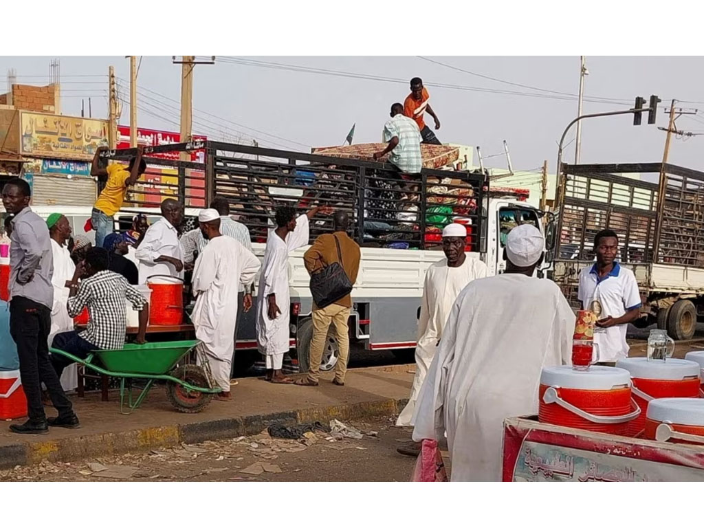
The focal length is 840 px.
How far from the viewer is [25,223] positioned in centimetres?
598

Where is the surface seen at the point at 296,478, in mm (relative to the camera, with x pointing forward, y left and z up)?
(5965, 394, -1529)

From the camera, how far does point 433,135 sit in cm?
1265

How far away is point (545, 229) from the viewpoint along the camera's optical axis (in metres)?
12.7

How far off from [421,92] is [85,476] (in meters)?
7.88

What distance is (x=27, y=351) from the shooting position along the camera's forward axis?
6.12 metres

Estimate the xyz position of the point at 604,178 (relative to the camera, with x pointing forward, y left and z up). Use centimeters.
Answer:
(1627, -490, 166)

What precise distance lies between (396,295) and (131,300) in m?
4.17

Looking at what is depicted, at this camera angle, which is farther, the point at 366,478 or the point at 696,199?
the point at 696,199

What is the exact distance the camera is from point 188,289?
29.5ft

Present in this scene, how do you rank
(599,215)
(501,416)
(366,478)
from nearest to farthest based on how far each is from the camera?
1. (501,416)
2. (366,478)
3. (599,215)

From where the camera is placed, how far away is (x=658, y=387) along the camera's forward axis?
3342 mm

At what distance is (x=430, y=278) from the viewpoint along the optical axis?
6.63 metres

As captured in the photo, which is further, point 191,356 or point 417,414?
point 191,356

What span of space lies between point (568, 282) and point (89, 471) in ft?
37.7

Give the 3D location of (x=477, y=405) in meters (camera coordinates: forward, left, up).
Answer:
(3.71, -0.56, -0.63)

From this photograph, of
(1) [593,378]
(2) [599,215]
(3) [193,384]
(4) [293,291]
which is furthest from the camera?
(2) [599,215]

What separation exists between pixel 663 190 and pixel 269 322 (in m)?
9.87

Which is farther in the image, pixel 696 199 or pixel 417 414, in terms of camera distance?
pixel 696 199

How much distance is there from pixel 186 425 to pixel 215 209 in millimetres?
2500

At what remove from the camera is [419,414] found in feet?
12.7

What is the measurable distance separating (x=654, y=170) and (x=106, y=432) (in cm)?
1198

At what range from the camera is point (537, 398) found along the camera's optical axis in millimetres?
3607
